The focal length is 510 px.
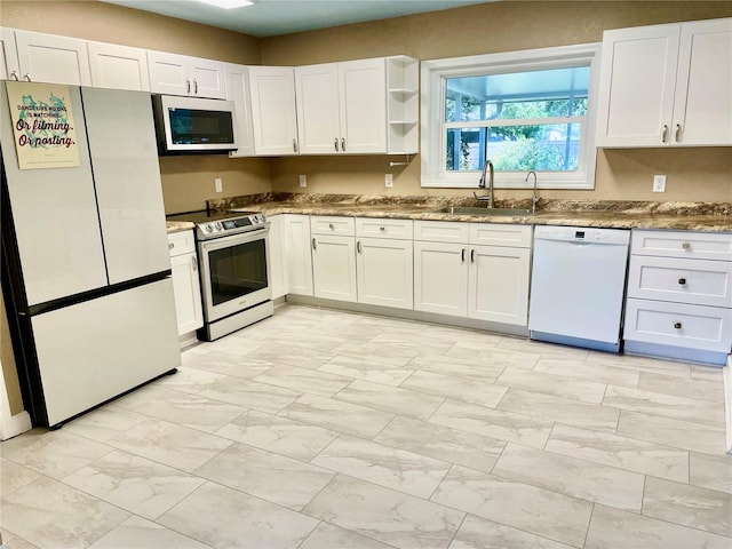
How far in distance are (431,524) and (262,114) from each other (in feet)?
12.3

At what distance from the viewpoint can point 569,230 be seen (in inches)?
136

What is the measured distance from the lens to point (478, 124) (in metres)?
4.32

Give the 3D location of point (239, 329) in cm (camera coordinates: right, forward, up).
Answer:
(-106, 422, -46)

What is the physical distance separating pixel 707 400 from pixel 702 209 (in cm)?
143

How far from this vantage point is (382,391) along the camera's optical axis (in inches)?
121

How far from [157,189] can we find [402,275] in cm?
201

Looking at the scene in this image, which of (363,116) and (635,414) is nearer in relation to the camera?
(635,414)

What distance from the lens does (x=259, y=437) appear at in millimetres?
2607

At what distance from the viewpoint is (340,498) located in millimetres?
2135

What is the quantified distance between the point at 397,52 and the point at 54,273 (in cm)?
329

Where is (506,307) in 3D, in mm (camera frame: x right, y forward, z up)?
(1063, 3834, -247)

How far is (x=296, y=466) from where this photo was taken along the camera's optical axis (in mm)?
2359

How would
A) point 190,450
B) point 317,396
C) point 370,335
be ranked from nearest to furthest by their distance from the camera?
point 190,450, point 317,396, point 370,335

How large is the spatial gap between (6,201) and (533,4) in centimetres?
374

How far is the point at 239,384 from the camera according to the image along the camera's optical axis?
3.21 meters

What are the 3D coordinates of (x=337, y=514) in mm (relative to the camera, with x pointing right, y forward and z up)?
(-113, 2041, -968)

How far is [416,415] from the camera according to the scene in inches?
109

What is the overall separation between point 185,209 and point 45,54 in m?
1.59

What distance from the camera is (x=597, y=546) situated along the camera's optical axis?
1841mm

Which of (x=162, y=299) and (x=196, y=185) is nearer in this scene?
(x=162, y=299)

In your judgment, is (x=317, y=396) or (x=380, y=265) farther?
(x=380, y=265)

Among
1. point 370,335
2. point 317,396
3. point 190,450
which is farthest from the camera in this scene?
point 370,335
